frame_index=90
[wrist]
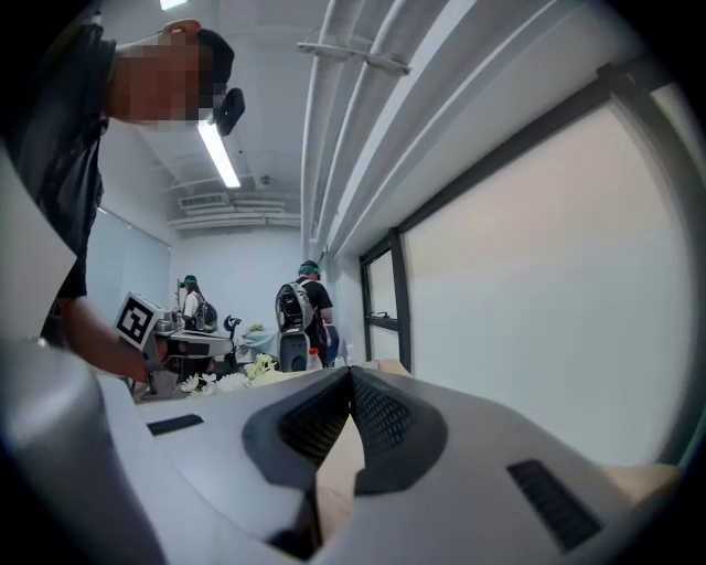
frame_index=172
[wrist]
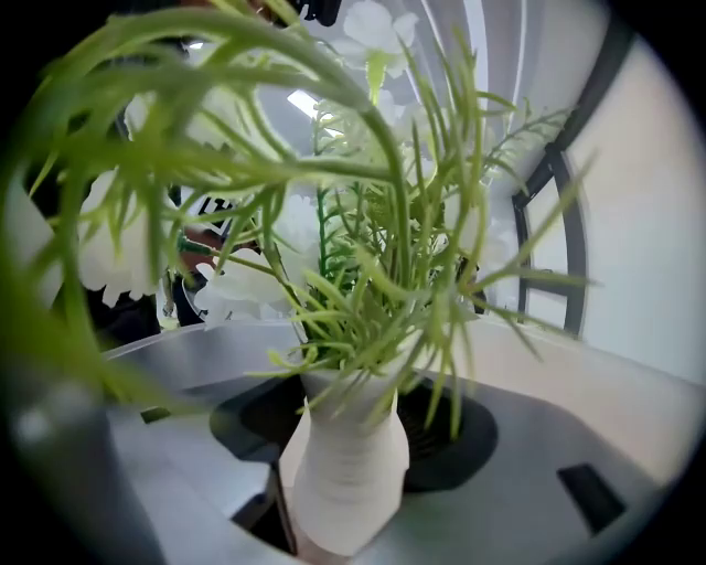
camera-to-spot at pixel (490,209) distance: 1.38 m.
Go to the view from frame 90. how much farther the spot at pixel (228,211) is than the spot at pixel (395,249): 0.90 m.
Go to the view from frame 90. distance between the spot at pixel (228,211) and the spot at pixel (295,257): 1.41 m.
